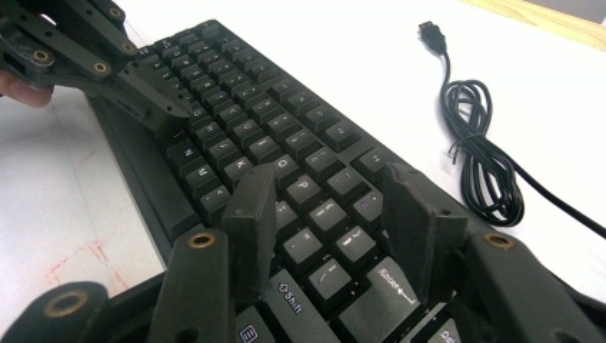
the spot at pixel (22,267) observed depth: 6 in
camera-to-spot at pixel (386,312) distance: 5 in
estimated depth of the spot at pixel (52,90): 7 in
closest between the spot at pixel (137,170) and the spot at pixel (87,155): the spot at pixel (137,170)
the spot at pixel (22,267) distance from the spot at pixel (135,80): 5 in
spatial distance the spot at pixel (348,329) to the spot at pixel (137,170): 6 in
